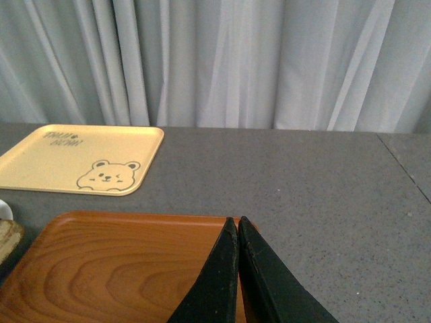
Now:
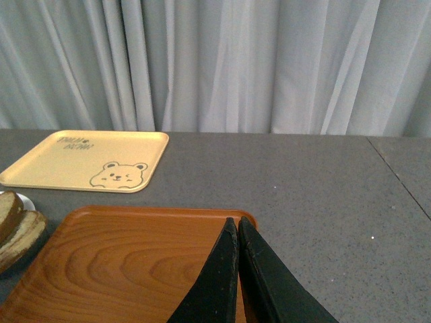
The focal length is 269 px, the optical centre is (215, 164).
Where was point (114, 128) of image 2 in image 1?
[105, 122]
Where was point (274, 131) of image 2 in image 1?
[277, 127]
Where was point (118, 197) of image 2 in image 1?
[107, 201]
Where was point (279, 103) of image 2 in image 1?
[284, 97]
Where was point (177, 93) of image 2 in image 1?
[173, 86]
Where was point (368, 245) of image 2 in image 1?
[383, 259]
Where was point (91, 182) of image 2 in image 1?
[78, 183]
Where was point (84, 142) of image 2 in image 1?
[72, 138]
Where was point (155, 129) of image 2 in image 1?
[150, 123]
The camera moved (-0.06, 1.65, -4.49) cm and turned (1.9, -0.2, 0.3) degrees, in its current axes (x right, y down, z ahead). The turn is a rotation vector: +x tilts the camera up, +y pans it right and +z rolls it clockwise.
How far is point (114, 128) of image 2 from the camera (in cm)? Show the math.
Match in image 1: (105, 122)
Lens distortion: small
With the camera's turn undone = (105, 122) rotated by (-1.9, 0.2, -0.3) degrees = (106, 132)
Shift in x = 106 - 114 = -8 px, too small to triangulate
Estimated depth ≈ 71.6 cm
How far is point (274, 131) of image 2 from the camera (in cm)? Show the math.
Match in image 1: (277, 127)
Lens distortion: small
With the camera's turn undone = (277, 127) rotated by (-1.9, 0.2, -0.3) degrees = (278, 136)
Shift in y = 136 - 131 = 5 px, too small to triangulate
Estimated depth ≈ 67.4 cm
